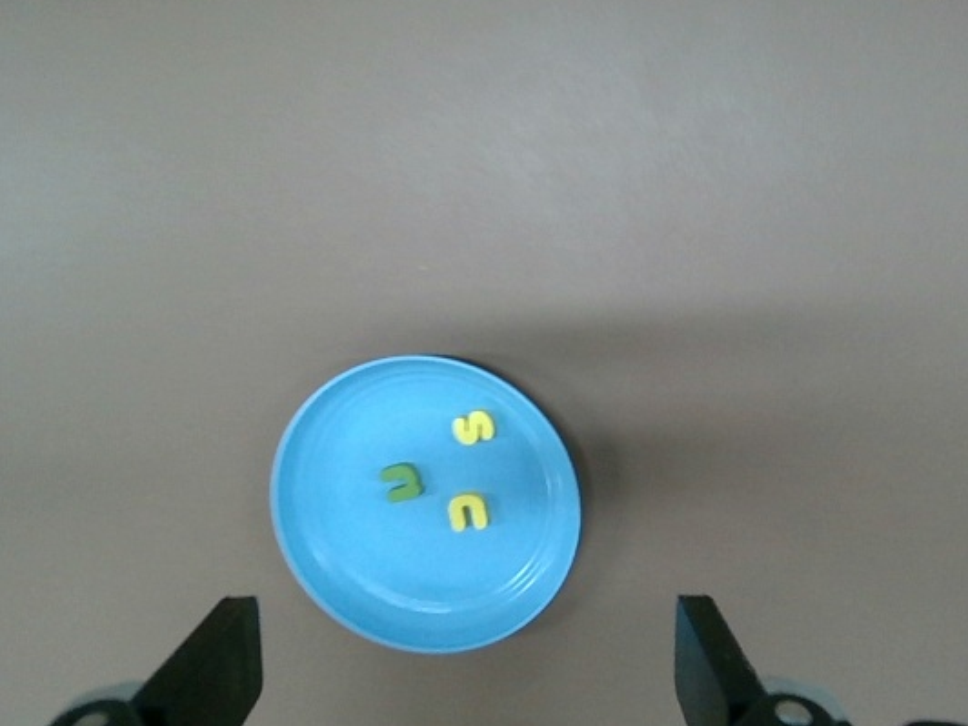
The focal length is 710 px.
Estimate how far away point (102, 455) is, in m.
0.488
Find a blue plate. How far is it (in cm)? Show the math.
Pixel: (426, 510)
Edges: (272, 504), (579, 504)
Span in the image = 579 - 272 = 307 px
Real span ≈ 19.6 cm
Distance = focal length × real span / span in the image = 710 × 19.6 / 307 = 45.3 cm
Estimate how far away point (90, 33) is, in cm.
43.7
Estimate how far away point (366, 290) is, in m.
0.445
